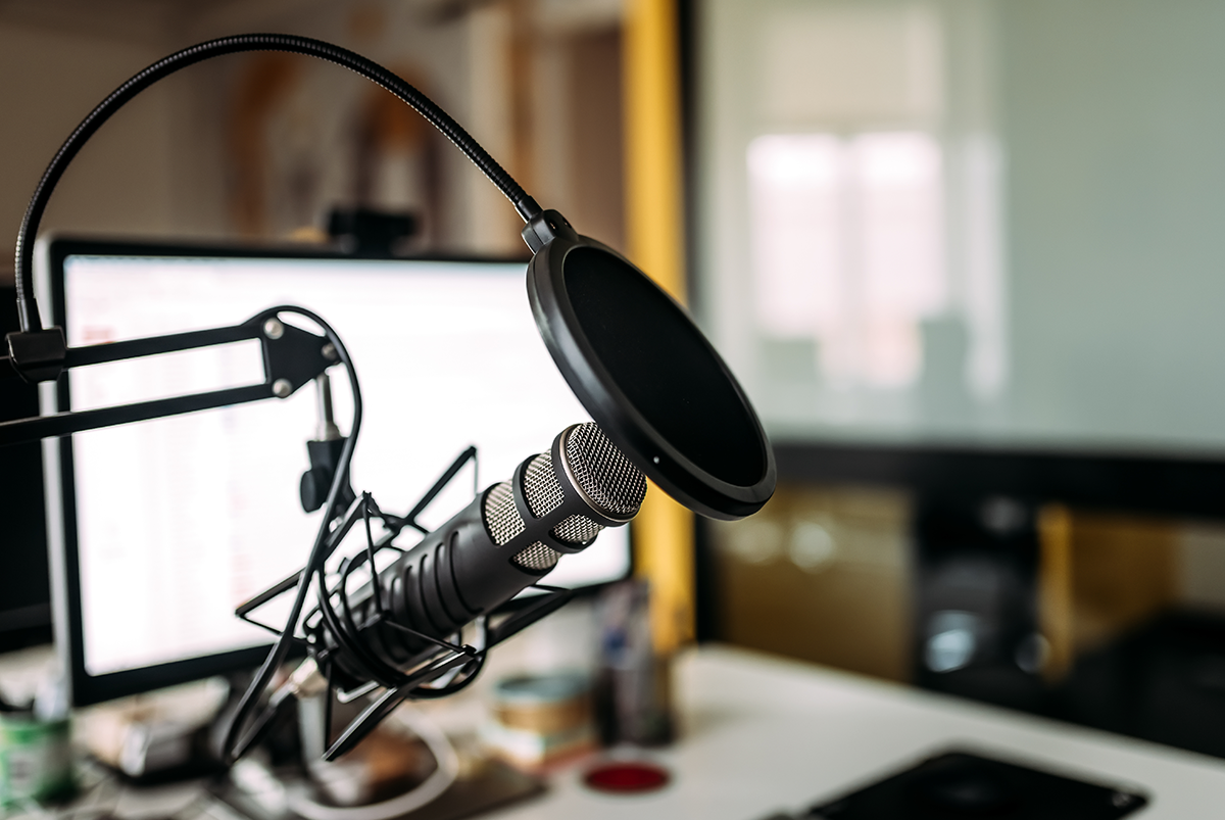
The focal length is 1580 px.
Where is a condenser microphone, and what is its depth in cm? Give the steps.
Pixel: (482, 557)
Edges: (320, 665), (624, 456)
Apparent span = √((624 − 320)² + (665 − 456)²) = 369 px
True span ≈ 21.2 cm
Distance from the camera = focal length × true span / apparent span = 1580 × 21.2 / 369 = 90.8 cm
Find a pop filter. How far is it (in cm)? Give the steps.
Pixel: (647, 373)
Edges: (529, 224), (754, 510)
Apparent span = √((754 − 529)² + (510 − 224)²) = 364 px
True span ≈ 19.1 cm
Distance from the camera = focal length × true span / apparent span = 1580 × 19.1 / 364 = 82.9 cm
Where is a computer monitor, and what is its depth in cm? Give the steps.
Pixel: (250, 460)
Edges: (49, 538), (529, 318)
Apparent span = √((529 − 49)² + (538 − 318)²) = 528 px
True span ≈ 40.2 cm
Distance from the camera = focal length × true span / apparent span = 1580 × 40.2 / 528 = 120.3 cm
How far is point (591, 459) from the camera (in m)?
0.859
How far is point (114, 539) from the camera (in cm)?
115.3
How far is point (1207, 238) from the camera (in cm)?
170.9
